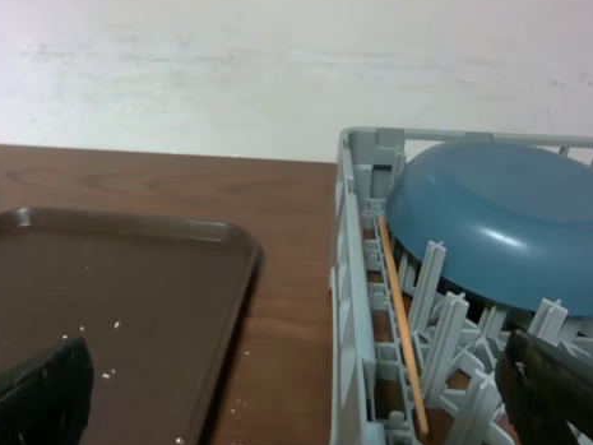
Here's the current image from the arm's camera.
how far away is the surface at (x=283, y=204) from the camera in this shot
Report lengths in m.
0.511
how far away is the surface at (x=218, y=287) from the camera in this shot
Report lengths in m.
0.369
how far away is the surface at (x=87, y=83) from the camera in this shot
Report lengths in m.
0.600
how far away is the surface at (x=183, y=144) from the camera in this shot
Report lengths in m.
0.635
